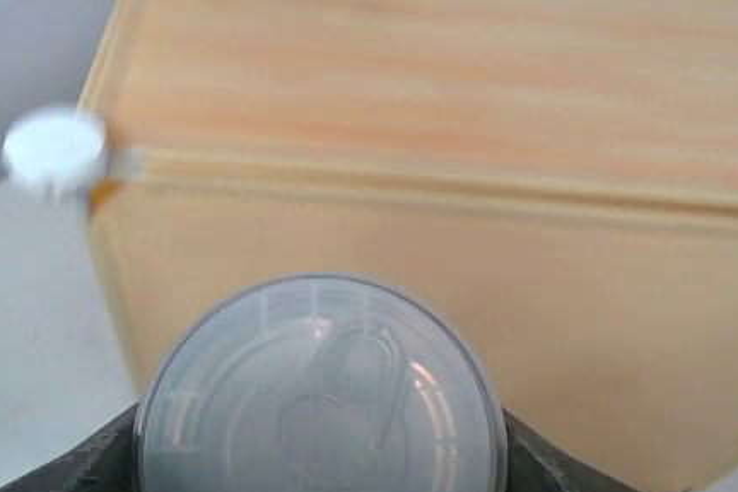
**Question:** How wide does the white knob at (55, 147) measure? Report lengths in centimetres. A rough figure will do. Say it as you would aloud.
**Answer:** four centimetres

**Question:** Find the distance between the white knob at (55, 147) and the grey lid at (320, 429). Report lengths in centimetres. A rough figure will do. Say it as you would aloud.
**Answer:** eighteen centimetres

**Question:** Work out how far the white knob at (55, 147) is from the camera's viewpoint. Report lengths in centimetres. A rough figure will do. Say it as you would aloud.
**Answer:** twenty-four centimetres

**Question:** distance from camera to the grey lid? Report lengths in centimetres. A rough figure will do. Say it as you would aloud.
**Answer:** eleven centimetres

